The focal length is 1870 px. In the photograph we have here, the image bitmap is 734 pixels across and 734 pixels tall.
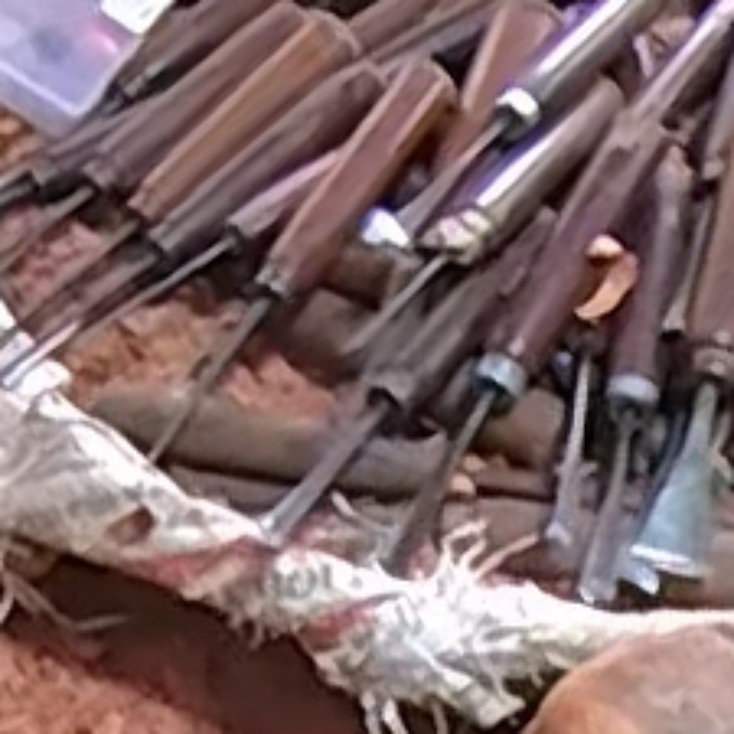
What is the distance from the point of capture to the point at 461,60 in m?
0.676

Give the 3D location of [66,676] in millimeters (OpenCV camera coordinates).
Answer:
(-97, 100, 611)

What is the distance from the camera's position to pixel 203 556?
22.02 inches

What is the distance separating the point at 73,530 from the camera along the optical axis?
57.9cm

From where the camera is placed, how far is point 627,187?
2.013 ft

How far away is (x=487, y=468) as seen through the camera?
23.29 inches

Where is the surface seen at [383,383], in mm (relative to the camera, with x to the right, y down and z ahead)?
(5, 5, 579)

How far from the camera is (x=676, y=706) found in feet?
1.543

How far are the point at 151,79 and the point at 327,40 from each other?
6.9 cm

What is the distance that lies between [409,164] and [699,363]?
13.1cm

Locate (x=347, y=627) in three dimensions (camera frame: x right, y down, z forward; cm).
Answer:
(-0.6, 7.3, 53.6)

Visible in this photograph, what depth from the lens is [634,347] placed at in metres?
0.591

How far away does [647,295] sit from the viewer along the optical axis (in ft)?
1.978

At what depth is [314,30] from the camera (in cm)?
68.1

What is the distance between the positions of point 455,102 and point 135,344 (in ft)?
0.458

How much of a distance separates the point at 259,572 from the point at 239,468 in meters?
0.057
